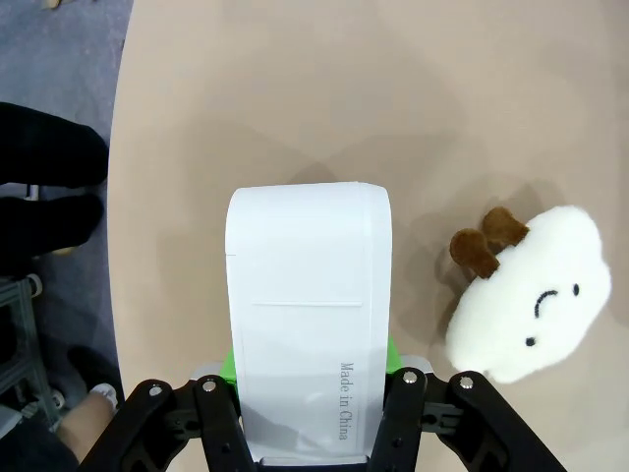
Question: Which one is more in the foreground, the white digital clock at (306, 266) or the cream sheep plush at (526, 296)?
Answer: the white digital clock

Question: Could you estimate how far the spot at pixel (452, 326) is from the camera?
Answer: approximately 160 mm

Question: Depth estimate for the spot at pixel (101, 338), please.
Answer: approximately 1071 mm

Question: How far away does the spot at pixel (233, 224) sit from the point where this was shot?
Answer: approximately 98 mm

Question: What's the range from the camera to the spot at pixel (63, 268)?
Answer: approximately 1032 mm

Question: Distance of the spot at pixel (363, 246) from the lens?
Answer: approximately 96 mm

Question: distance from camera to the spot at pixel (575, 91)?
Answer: approximately 163 mm

